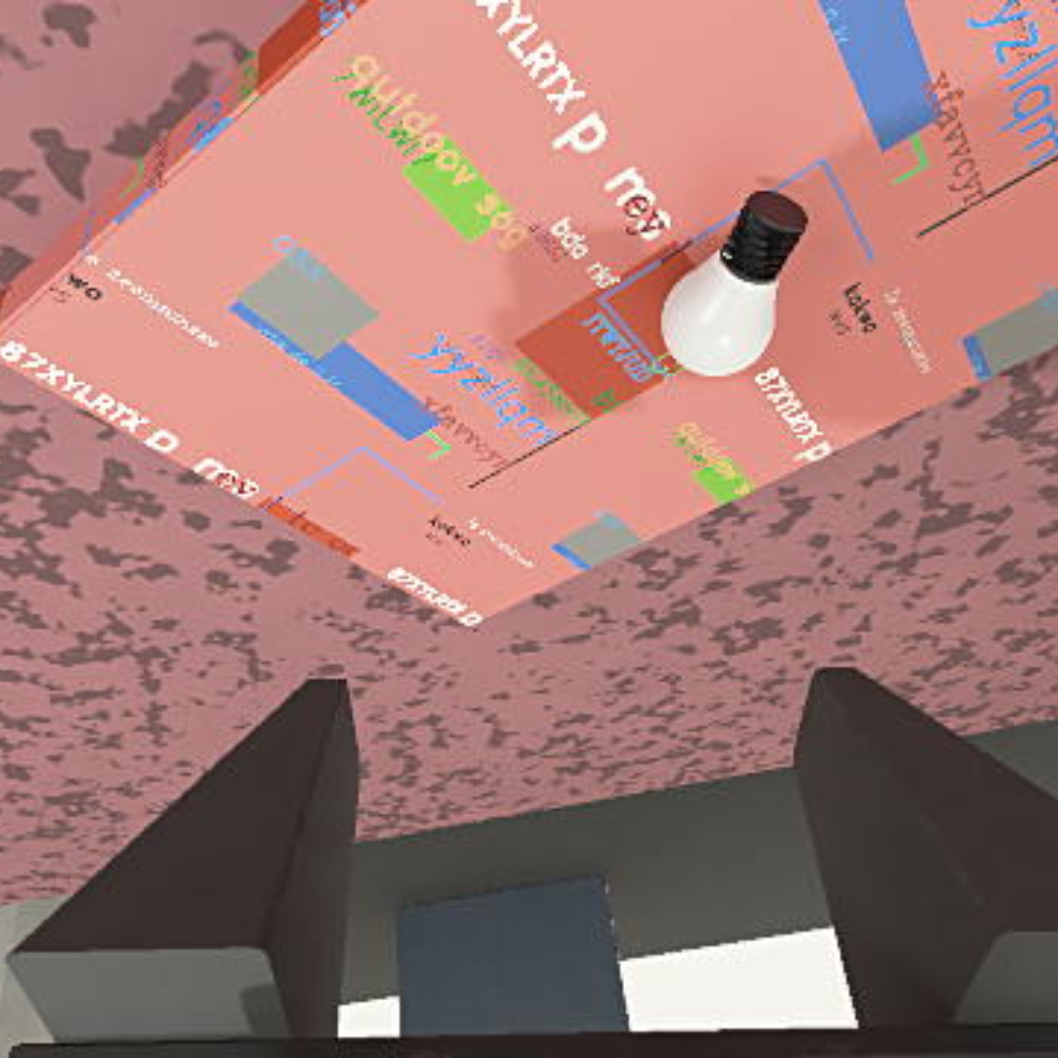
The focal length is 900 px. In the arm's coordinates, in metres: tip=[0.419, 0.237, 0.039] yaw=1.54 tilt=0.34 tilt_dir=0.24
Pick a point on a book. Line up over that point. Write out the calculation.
Book: at (545, 195)
Spot straight below the gripper: (498, 262)
Error right in the picture ≈ 0.010 m
Error up in the picture ≈ 0.014 m
Picture right, in the arm's axes = (cos(yaw), sin(yaw)) = (cos(1.54), sin(1.54)) = (0.031, 1.000)
Picture up, in the arm's axes = (-sin(yaw), cos(yaw)) = (-1.000, 0.031)
Move = error right × picture right + error up × picture up = 0.010 × (0.031, 1.000) + 0.014 × (-1.000, 0.031) = (-0.014, 0.010) m
New position = tip + move = (0.419, 0.237) + (-0.014, 0.010) = (0.405, 0.247) m
Distance to move = √((-0.014)² + 0.010²) = 0.017 m
Lined up before the move (within 0.02 m)? 0.017 < 0.02, so yes
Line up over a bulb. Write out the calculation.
Bulb: at (733, 289)
Spot straight below the gripper: (498, 262)
Error right in the picture ≈ 0.042 m
Error up in the picture ≈ 0.002 m
Picture right, in the arm's axes = (cos(yaw), sin(yaw)) = (cos(1.54), sin(1.54)) = (0.031, 1.000)
Picture up, in the arm's axes = (-sin(yaw), cos(yaw)) = (-1.000, 0.031)
Move = error right × picture right + error up × picture up = 0.042 × (0.031, 1.000) + 0.002 × (-1.000, 0.031) = (-0.001, 0.042) m
New position = tip + move = (0.419, 0.237) + (-0.001, 0.042) = (0.418, 0.279) m
Distance to move = √((-0.001)² + 0.042²) = 0.042 m
Lined up before the move (within 0.02 m)? 0.042 ≥ 0.02, so no
